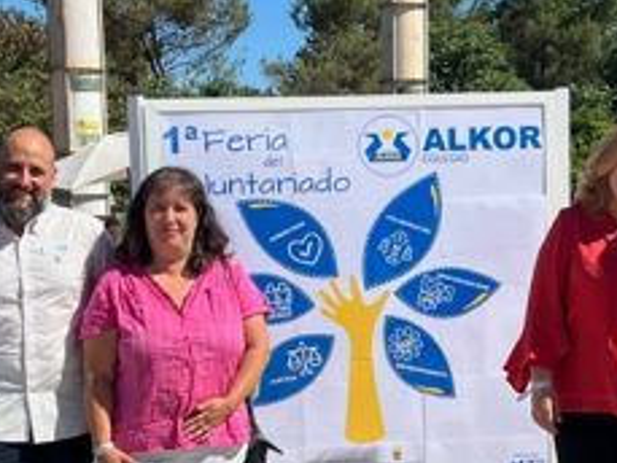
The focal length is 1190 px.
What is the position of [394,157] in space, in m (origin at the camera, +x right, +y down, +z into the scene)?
(0.32, -0.27, 4.37)

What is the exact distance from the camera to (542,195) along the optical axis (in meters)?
4.40

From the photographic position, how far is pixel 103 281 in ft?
11.6

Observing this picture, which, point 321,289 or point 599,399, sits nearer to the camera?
point 599,399

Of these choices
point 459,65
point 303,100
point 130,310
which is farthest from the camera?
point 459,65

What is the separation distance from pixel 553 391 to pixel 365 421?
0.89 m

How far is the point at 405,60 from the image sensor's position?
22922mm

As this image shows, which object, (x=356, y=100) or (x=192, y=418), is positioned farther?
(x=356, y=100)

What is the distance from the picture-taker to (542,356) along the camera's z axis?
12.5 ft

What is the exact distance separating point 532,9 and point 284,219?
42.4m

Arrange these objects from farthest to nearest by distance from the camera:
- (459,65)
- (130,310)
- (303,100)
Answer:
(459,65) → (303,100) → (130,310)

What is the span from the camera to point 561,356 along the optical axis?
3775 millimetres

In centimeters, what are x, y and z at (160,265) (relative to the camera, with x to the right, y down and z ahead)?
(-44, 10, 360)

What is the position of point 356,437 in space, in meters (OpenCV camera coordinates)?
(0.18, 0.76, 4.47)

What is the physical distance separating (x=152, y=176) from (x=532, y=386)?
1.39 meters

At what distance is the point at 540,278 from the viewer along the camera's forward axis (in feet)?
12.6

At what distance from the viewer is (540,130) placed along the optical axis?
173 inches

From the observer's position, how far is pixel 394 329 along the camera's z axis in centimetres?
442

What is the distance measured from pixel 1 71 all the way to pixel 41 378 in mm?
29880

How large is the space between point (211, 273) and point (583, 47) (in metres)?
42.9

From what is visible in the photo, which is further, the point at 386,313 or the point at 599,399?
the point at 386,313

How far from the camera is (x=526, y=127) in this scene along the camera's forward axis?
4390 millimetres

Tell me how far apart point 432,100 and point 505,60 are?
36.4 m
